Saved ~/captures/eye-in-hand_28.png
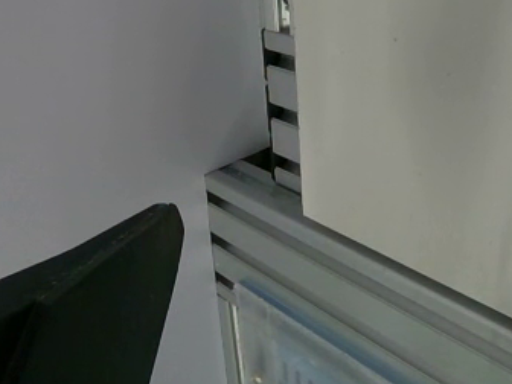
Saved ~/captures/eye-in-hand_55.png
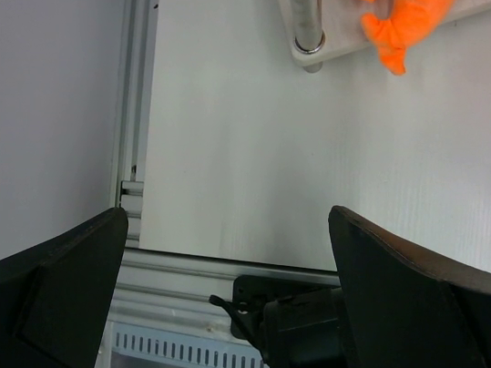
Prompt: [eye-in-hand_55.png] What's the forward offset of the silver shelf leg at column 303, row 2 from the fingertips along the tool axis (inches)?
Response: Approx. 7.2 inches.

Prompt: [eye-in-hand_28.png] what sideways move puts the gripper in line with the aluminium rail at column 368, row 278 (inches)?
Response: Right 0.4 inches.

